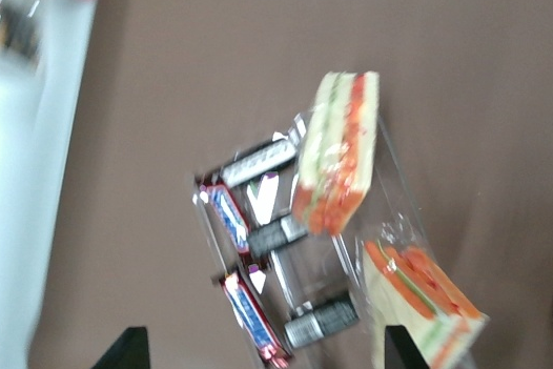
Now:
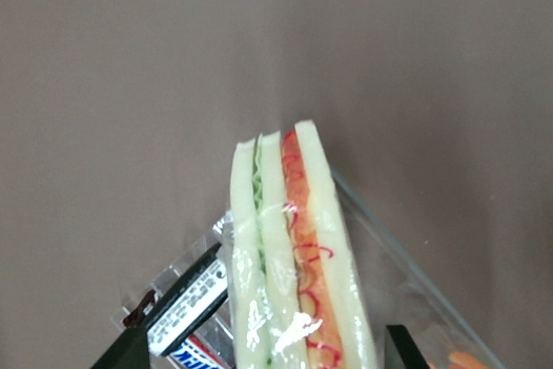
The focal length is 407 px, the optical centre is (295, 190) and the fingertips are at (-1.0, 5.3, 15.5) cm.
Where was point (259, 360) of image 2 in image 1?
[315, 158]
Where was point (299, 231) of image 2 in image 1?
[351, 118]
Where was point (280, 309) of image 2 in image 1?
[330, 140]
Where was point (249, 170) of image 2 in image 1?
[331, 86]
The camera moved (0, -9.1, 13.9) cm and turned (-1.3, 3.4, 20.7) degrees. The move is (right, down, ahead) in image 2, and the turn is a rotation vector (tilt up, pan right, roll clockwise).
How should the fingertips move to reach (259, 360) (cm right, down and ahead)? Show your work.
Match in image 1: (315, 158)
Lens distortion: small
Corrected for the turn = (315, 158) rotated by (1.3, -3.4, -20.7) degrees = (277, 148)
Parallax in y = 148 - 360 = -212 px
Pixels from centre = 148 - 190 = -42 px
Depth = (focal length * move down - pixels from centre * move ahead) / parallax = (407 * (-9.1) - (-42) * 13.9) / (-212) = (-3703.7 - (-583.8)) / (-212) = -3119.9 / (-212) = 14.7 cm
Right of the camera = (x - centre x) * depth / focal length = (259 - 295) * 14.7 / 407 = -1.3 cm
Down from the camera = (y - centre y) * depth / focal length = (360 - 190) * 14.7 / 407 = 6.1 cm
Offset = (right, down, depth) - fingertips = (-1.3, 6.1, 14.7) - (-1.0, 5.3, 15.5) = (-0.3, 0.8, -0.8) cm
Is that point where the fingertips would close? yes
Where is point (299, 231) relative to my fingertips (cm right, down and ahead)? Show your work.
Match in image 1: (351, 118)
Lens distortion: small
Corrected for the turn = (351, 118) rotated by (1.3, -3.4, -20.7) degrees = (297, 98)
Parallax in y = 98 - 231 = -133 px
Pixels from centre = 98 - 190 = -92 px
Depth = (focal length * move down - pixels from centre * move ahead) / parallax = (407 * (-9.1) - (-92) * 13.9) / (-133) = (-3703.7 - (-1278.8)) / (-133) = -2424.9 / (-133) = 18.2 cm
Right of the camera = (x - centre x) * depth / focal length = (299 - 295) * 18.2 / 407 = 0.2 cm
Down from the camera = (y - centre y) * depth / focal length = (231 - 190) * 18.2 / 407 = 1.8 cm
Offset = (right, down, depth) - fingertips = (0.2, 1.8, 18.2) - (-1.0, 5.3, 15.5) = (1.2, -3.5, 2.7) cm
Is that point where the fingertips would close? no
